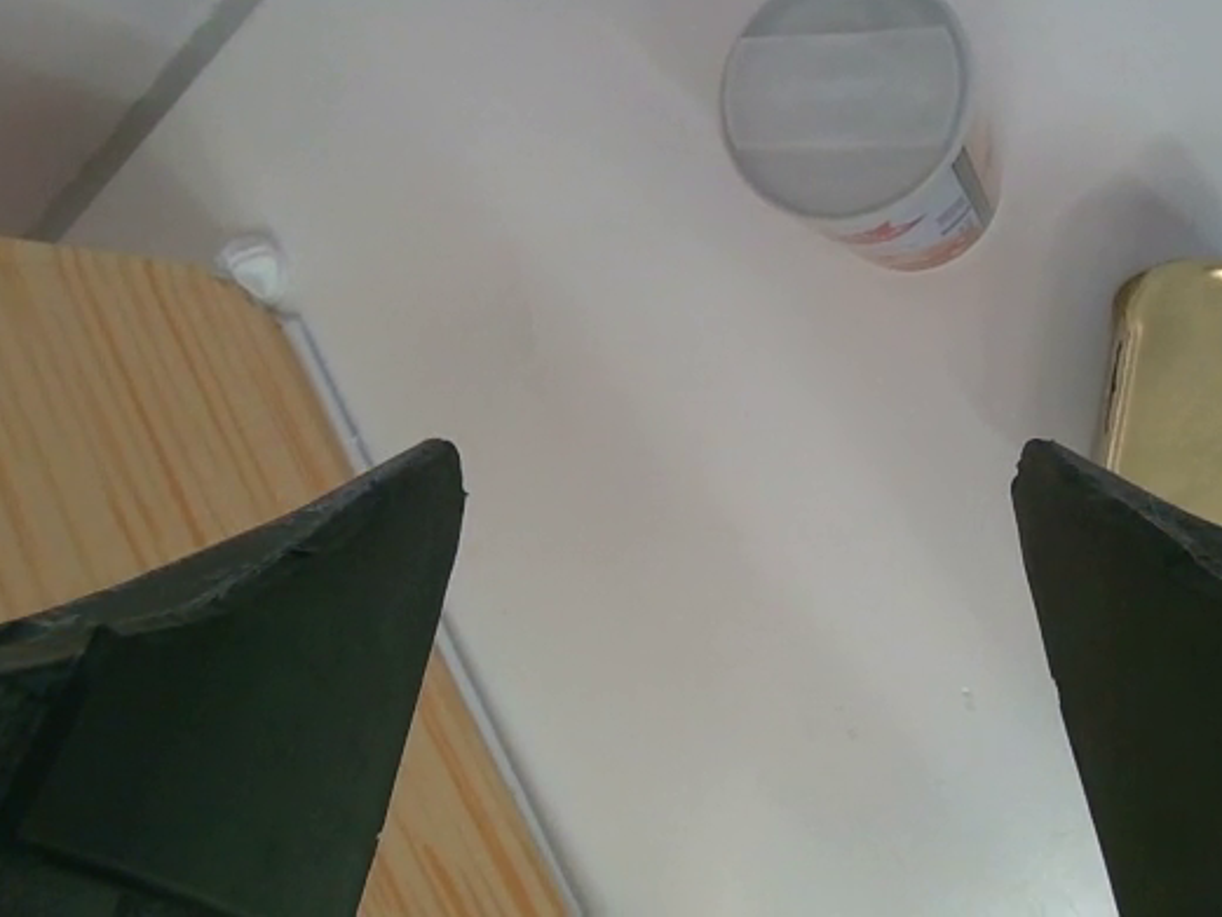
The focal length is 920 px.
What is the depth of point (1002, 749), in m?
0.33
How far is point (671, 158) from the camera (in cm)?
37.7
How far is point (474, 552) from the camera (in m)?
0.40
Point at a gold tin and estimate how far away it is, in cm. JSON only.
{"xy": [1213, 343], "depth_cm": 26.4}
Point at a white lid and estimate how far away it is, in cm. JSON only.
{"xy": [847, 73], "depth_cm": 22.9}
